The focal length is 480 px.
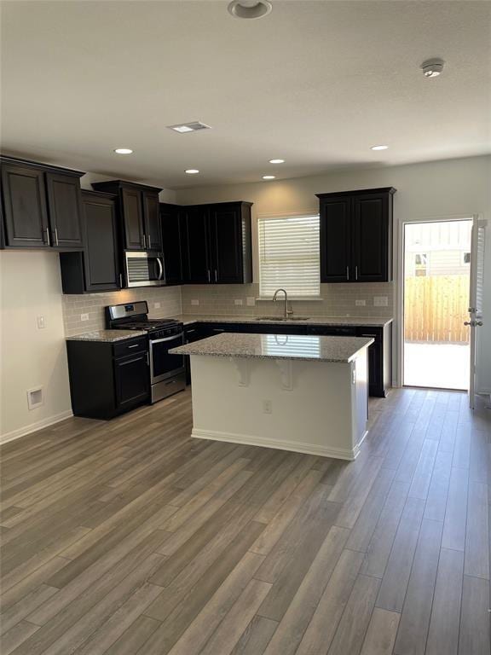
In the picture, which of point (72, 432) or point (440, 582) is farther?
point (72, 432)

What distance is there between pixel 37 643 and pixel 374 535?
184 cm

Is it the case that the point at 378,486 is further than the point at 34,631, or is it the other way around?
the point at 378,486

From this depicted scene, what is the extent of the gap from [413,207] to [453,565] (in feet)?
14.1

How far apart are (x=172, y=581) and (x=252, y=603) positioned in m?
0.45

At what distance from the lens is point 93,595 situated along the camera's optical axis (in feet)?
7.88

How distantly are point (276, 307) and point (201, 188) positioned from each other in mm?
2062

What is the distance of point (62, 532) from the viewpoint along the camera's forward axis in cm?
299

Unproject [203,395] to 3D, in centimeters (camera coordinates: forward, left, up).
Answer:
(452, 40, -64)

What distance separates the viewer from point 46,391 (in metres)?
5.06

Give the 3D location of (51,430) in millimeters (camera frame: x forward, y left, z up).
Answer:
(4922, 1986, -1052)

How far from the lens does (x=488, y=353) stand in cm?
567

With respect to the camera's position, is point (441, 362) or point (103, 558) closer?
point (103, 558)

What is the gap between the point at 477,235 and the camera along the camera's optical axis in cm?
496

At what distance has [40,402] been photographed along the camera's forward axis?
5000 millimetres

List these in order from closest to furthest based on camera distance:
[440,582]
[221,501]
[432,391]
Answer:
[440,582] → [221,501] → [432,391]

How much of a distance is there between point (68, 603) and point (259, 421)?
88.5 inches

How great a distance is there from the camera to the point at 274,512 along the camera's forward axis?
3141 millimetres

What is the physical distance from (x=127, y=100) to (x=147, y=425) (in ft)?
10.1

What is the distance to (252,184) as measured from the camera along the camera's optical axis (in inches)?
262

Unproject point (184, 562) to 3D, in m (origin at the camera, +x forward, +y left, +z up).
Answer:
(2.65, 0.34, -1.30)

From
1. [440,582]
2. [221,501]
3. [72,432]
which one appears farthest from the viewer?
[72,432]

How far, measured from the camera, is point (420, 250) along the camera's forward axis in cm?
827
